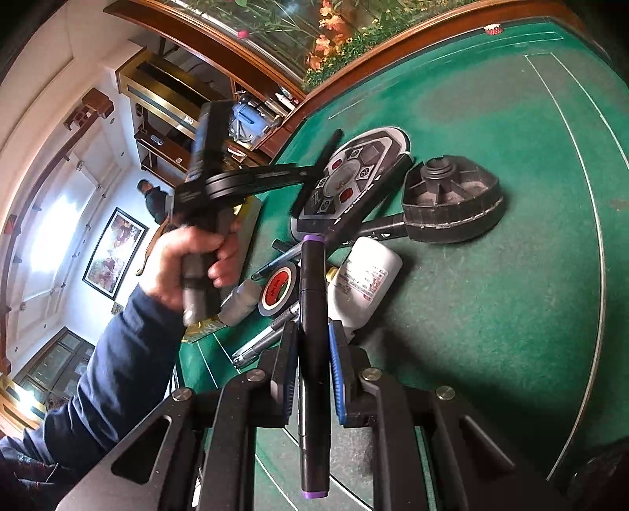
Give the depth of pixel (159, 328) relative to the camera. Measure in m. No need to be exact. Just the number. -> 0.23
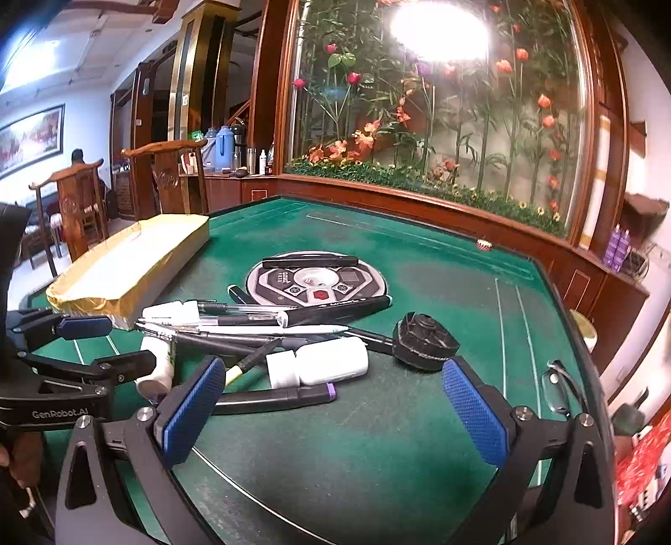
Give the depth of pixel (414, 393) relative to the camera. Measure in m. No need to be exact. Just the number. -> 0.20
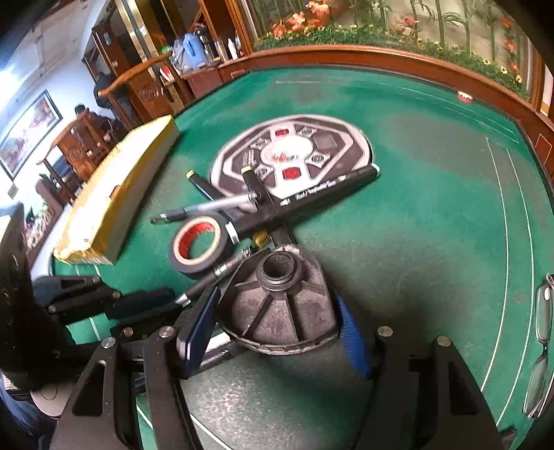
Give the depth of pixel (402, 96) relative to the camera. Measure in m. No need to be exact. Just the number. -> 0.29
